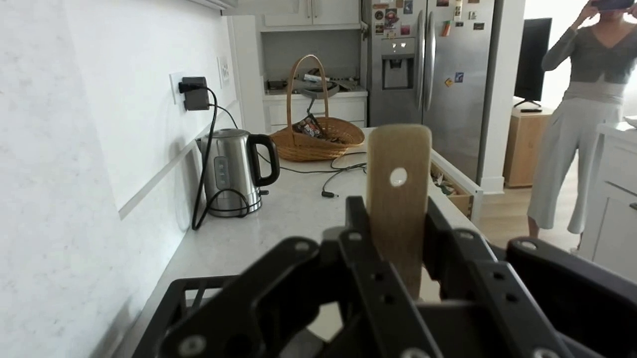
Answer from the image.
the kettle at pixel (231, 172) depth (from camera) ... 0.83 m
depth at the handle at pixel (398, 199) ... 0.14 m
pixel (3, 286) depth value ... 0.32 m
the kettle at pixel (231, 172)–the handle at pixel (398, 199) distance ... 0.73 m
